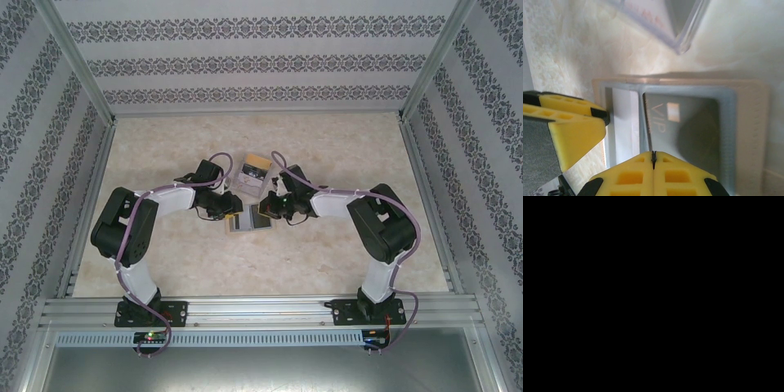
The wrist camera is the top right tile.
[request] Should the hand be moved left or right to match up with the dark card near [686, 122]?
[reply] Right.
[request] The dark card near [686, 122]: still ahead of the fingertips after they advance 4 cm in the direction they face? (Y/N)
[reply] N.
